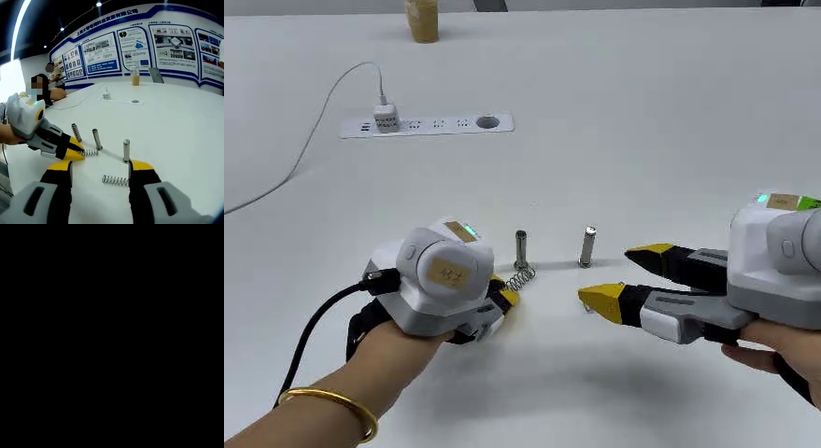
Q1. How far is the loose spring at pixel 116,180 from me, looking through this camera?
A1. ~0.148 m

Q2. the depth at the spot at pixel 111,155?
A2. ~0.209 m

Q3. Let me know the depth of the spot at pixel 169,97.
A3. ~0.497 m

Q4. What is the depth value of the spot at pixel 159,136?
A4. ~0.244 m

